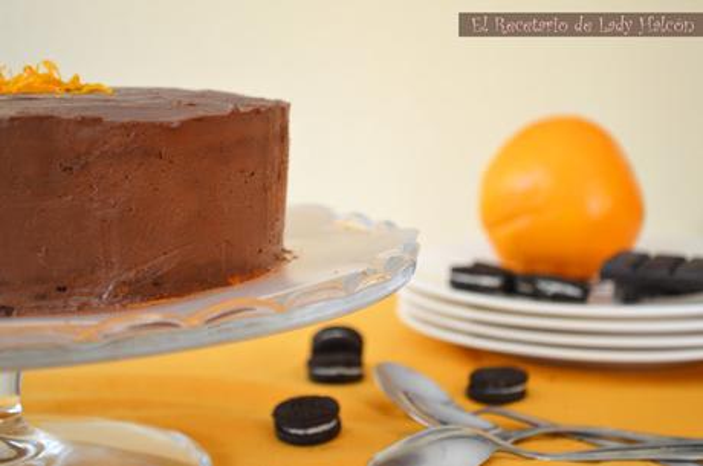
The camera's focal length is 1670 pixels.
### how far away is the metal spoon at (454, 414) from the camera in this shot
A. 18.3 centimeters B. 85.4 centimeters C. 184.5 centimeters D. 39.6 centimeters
B. 85.4 centimeters

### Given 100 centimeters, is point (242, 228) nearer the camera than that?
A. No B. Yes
B. Yes

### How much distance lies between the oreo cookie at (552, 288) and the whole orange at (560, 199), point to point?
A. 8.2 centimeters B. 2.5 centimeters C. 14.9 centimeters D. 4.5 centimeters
A. 8.2 centimeters

